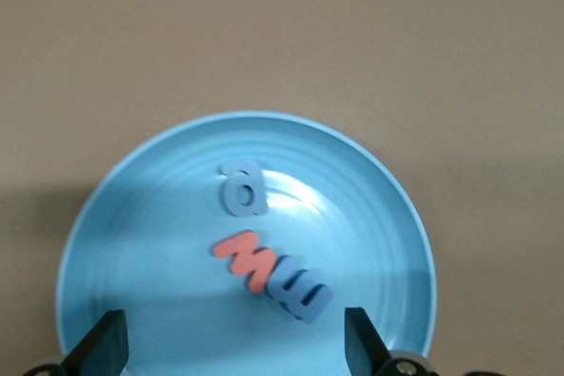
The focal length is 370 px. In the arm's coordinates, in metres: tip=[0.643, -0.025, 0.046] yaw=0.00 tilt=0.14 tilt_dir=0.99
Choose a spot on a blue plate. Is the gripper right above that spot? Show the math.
Blue plate: at (213, 344)
Going straight down, the gripper lands at: (234, 284)
Offset right in the image ≈ -0.013 m
Offset up in the image ≈ -0.033 m
Image right, in the arm's axes = (cos(yaw), sin(yaw)) = (cos(0.00), sin(0.00)) = (1.000, 0.000)
Image up, in the arm's axes = (-sin(yaw), cos(yaw)) = (0.000, 1.000)
Move = offset right × image right + offset up × image up = -0.013 × (1.000, 0.000) + (-0.033) × (0.000, 1.000) = (-0.013, -0.033) m
New position = tip + move = (0.643, -0.025) + (-0.013, -0.033) = (0.630, -0.058) m
Distance to move = √((-0.013)² + (-0.033)²) = 0.035 m
Lined up (within 0.02 m)? 0.035 ≥ 0.02, so no
